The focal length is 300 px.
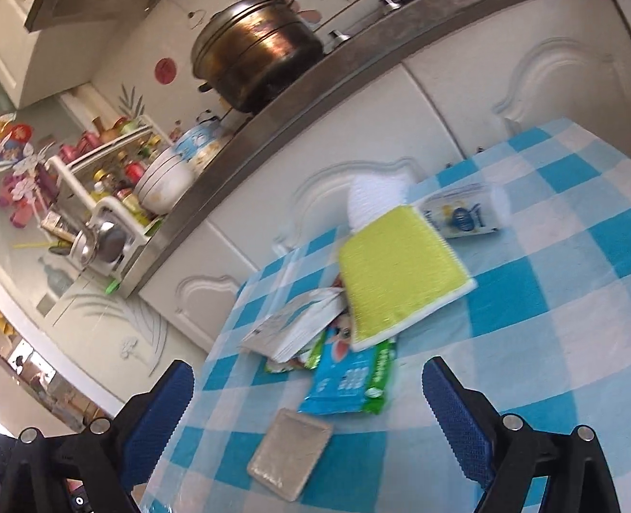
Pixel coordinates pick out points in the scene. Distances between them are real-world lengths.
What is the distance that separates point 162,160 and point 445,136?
0.497 m

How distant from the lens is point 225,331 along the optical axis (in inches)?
17.45

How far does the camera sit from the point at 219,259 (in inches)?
22.17

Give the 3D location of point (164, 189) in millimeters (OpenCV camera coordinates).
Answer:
(-290, -134, 510)

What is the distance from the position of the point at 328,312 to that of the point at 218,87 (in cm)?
55.0

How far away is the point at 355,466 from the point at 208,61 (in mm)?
666

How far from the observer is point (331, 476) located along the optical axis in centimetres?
15.0

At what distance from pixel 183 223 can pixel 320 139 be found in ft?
0.957

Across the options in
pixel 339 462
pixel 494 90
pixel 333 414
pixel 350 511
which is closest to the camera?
pixel 350 511

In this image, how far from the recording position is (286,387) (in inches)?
9.84

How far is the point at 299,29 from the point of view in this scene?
46.6 cm

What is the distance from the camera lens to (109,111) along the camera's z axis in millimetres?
896

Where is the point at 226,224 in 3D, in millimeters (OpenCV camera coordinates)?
(-157, -59, 509)

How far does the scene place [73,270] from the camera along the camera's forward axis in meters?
0.654

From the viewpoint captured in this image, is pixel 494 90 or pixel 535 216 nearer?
pixel 535 216

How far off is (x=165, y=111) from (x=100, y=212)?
568 mm

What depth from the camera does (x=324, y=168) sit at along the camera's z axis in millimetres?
412

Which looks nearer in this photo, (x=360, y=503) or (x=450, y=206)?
(x=360, y=503)

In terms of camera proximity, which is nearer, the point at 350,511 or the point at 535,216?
the point at 350,511

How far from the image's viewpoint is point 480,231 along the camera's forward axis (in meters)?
0.211

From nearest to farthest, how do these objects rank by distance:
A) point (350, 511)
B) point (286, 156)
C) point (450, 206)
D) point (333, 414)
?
1. point (350, 511)
2. point (333, 414)
3. point (450, 206)
4. point (286, 156)

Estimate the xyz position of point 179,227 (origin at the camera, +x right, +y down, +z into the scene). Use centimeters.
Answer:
(-25.2, -5.7, 51.0)

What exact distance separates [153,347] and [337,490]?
0.805m
